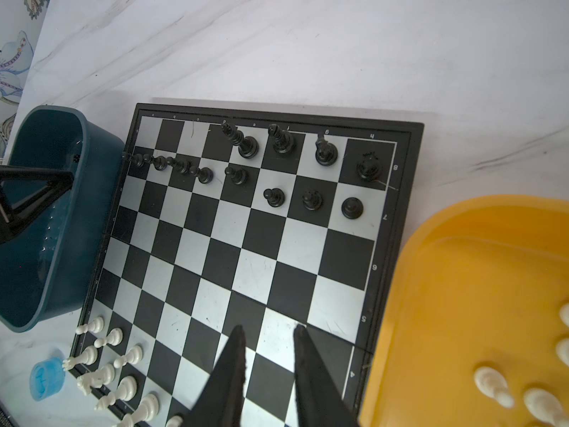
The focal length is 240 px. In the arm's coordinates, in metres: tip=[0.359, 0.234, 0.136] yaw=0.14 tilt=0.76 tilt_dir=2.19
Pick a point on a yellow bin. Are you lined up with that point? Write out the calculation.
Yellow bin: pixel (469, 277)
Spot straight below the gripper: (315, 294)
Gap right in the image ≈ 0.104 m
Gap up in the image ≈ 0.015 m
Image right, in the arm's axes = (cos(yaw), sin(yaw)) = (cos(0.14), sin(0.14)) = (0.990, 0.140)
Image up, in the arm's axes = (-sin(yaw), cos(yaw)) = (-0.140, 0.990)
Move = gap right × image right + gap up × image up = 0.104 × (0.990, 0.140) + 0.015 × (-0.140, 0.990) = (0.101, 0.029) m
Target = tip + move = (0.359, 0.234) + (0.101, 0.029) = (0.460, 0.263) m
Length of the move = √(0.101² + 0.029²) = 0.105 m
Lined up (within 0.02 m)? 0.105 ≥ 0.02, so no
